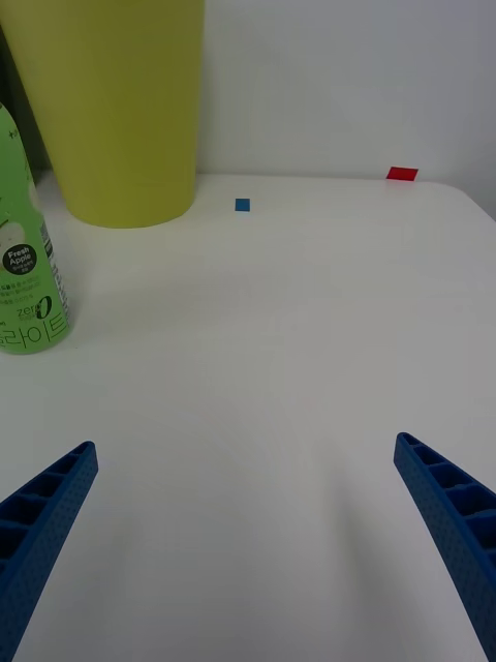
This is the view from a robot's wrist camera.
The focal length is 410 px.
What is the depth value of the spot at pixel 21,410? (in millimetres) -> ~268 millimetres
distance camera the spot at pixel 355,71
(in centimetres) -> ~51.3 centimetres
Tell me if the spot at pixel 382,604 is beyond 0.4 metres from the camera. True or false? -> False
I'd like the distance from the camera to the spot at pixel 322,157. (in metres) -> ~0.587 metres
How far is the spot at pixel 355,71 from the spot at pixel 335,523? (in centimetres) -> ~53.5 centimetres
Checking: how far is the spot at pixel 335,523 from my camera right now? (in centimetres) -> ~22.2 centimetres
